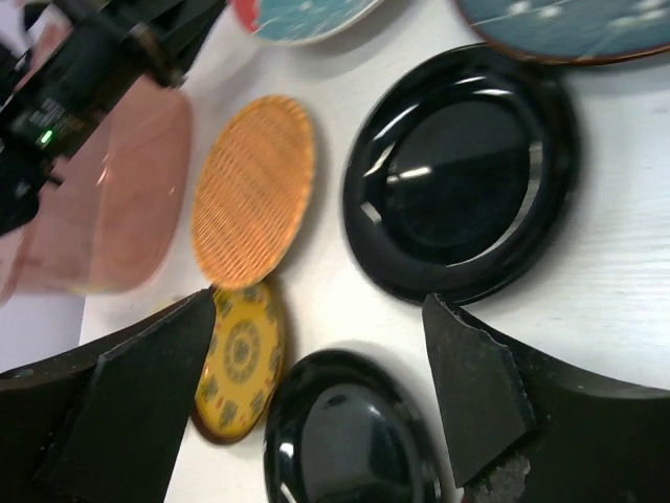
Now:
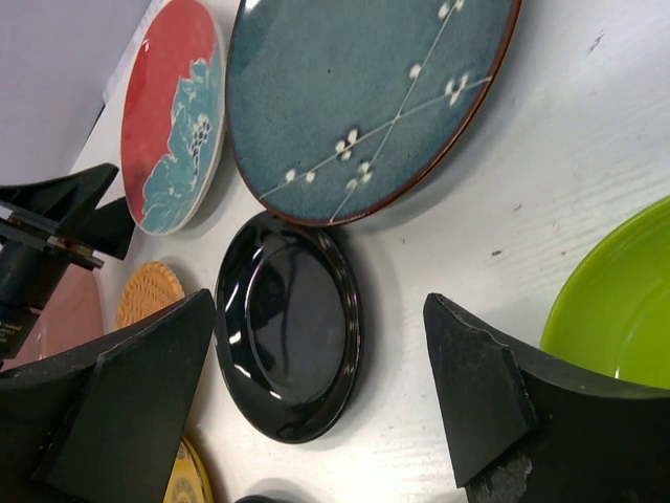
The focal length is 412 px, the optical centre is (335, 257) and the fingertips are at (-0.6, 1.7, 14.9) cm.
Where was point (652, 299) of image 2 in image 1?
out of view
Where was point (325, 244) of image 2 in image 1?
[546, 87]
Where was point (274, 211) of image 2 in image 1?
[492, 41]
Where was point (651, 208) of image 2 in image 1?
out of view
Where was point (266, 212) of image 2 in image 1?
[476, 44]
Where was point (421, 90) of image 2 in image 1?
out of view
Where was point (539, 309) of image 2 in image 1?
out of view
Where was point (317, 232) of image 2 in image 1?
[540, 72]
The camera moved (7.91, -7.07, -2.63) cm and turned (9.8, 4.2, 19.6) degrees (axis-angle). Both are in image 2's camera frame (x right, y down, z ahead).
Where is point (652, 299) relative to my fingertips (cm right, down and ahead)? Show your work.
In image 1: out of view, so can't triangulate
Estimated depth ≈ 13.9 cm
Right of the camera ≈ 10.9 cm
Down from the camera ≈ 1.4 cm
From the fingertips = (right, down, depth) - fingertips = (10.9, 1.4, 13.9) - (-0.6, 1.7, 14.9) = (11.5, -0.3, -1.0) cm
Is that point where the fingertips would close? no
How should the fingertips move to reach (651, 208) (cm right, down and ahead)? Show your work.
In image 1: out of view, so can't triangulate
Estimated depth ≈ 13.2 cm
Right of the camera ≈ 10.3 cm
Down from the camera ≈ -1.6 cm
From the fingertips = (right, down, depth) - fingertips = (10.3, -1.6, 13.2) - (-0.6, 1.7, 14.9) = (10.9, -3.3, -1.7) cm
Is that point where the fingertips would close? no
